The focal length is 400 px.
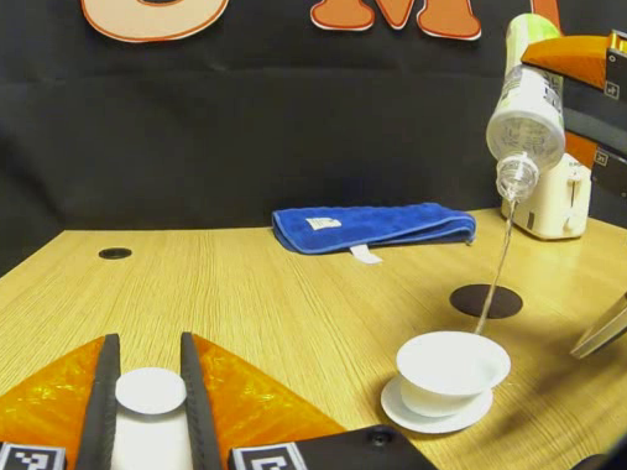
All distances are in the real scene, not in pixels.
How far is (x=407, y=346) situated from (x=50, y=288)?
1.443ft

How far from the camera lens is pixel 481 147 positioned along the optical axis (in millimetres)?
801

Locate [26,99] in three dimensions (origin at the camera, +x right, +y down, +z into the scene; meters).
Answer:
(-0.515, -0.283, 0.544)

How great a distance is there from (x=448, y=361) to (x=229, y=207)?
589 millimetres

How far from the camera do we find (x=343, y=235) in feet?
2.33

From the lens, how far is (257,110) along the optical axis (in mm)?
689

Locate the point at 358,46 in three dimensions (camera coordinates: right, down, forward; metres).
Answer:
(0.114, -0.384, 0.675)

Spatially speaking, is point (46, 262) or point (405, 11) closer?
point (46, 262)

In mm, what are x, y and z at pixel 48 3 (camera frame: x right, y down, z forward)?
(-461, -505, 499)

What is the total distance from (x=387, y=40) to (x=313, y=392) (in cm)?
67.8

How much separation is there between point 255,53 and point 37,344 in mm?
625

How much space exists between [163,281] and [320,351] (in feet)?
0.87

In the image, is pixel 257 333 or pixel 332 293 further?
pixel 332 293

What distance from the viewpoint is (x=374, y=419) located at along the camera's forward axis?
0.28 meters

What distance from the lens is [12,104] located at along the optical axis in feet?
1.73

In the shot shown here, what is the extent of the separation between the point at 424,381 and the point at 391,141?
24.03 inches

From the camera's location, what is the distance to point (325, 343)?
1.320 ft

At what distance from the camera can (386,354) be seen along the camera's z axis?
38.3 centimetres

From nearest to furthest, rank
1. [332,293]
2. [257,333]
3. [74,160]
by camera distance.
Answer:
[257,333] < [332,293] < [74,160]

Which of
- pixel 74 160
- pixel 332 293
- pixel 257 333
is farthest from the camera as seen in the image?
pixel 74 160

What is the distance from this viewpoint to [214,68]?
25.01 inches

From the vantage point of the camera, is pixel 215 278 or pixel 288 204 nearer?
pixel 215 278

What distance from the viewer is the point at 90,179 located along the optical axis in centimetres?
67.1
